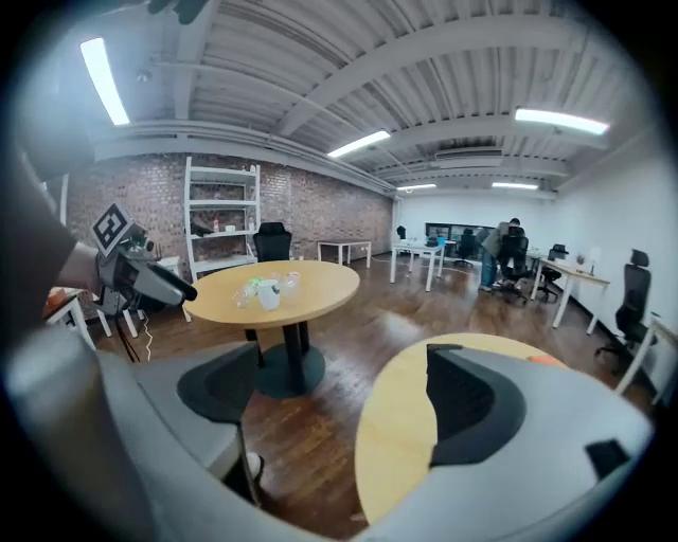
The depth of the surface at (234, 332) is 142.5 cm.
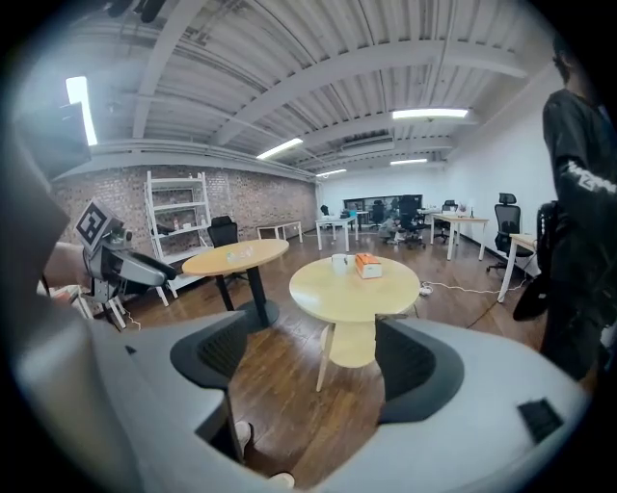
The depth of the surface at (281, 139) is 268.6 cm.
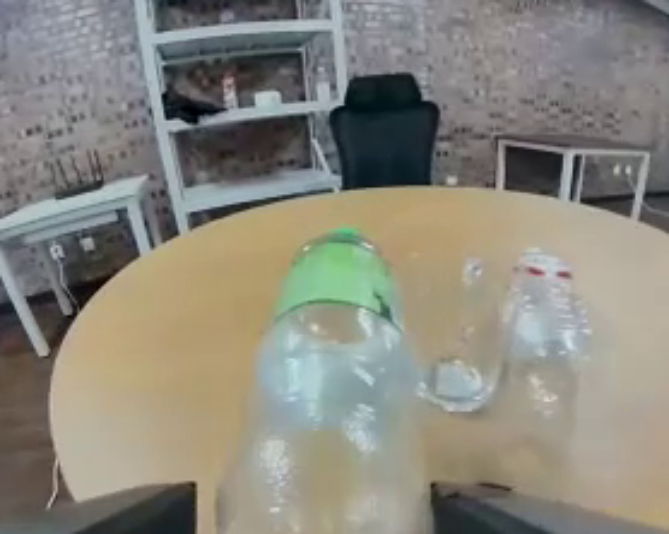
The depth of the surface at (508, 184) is 321.4 cm.
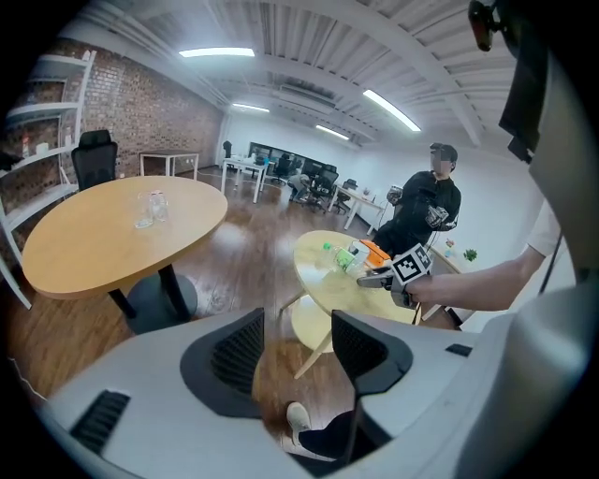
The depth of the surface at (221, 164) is 516.0 cm.
